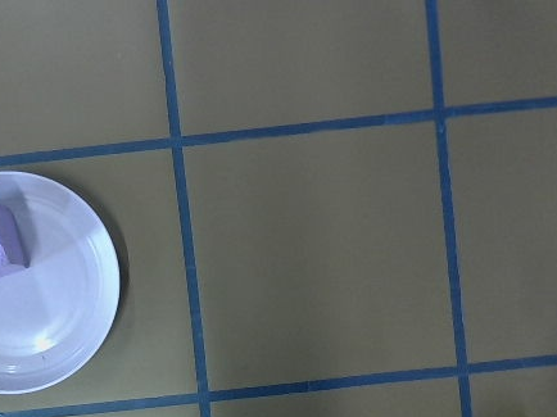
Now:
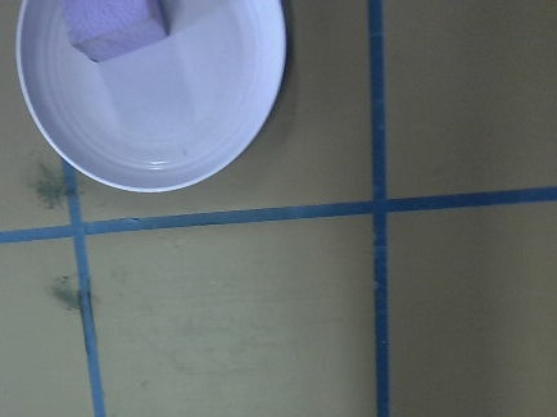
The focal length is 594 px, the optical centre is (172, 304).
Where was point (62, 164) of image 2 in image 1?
out of view
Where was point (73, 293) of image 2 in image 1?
out of view
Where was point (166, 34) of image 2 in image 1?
[26, 266]
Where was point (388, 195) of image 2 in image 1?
[209, 388]
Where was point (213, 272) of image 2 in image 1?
out of view
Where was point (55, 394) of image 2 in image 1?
out of view
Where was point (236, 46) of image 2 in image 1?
[83, 275]
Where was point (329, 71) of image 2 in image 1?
[156, 294]
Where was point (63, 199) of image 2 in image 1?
out of view
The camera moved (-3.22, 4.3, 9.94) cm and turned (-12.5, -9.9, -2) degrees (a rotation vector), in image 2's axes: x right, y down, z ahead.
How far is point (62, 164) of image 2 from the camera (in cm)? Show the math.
Same point in image 1: out of view, so can't triangulate
Depth by eye ~ 48.3 cm
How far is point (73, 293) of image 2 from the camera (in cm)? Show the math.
Same point in image 1: out of view, so can't triangulate
Depth by eye ~ 50.6 cm
